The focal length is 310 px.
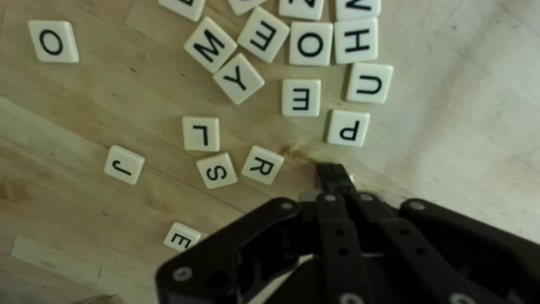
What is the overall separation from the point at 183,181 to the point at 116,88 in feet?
0.20

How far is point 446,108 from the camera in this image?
0.508ft

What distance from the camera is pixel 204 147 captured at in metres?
0.17

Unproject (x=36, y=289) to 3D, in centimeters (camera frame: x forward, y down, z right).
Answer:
(22.9, 10.0, -17.5)

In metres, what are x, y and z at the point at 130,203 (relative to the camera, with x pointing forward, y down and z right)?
(0.191, 0.031, -0.087)

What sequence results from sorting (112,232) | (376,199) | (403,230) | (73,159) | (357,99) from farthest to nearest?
(112,232) → (73,159) → (357,99) → (376,199) → (403,230)

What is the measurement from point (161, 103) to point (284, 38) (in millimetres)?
72

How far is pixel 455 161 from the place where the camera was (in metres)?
0.17

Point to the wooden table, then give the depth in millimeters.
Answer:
(447, 139), 162 millimeters

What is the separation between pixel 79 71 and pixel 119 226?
9.8 centimetres

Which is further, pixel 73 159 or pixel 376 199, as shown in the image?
pixel 73 159

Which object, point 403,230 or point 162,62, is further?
point 162,62

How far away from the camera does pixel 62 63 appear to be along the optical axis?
0.506ft

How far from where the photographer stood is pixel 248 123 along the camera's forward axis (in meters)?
0.16

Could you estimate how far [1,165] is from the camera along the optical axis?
18.3cm

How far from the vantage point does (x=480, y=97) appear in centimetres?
15.2

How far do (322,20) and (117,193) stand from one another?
0.15 metres

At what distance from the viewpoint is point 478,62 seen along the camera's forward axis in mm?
145
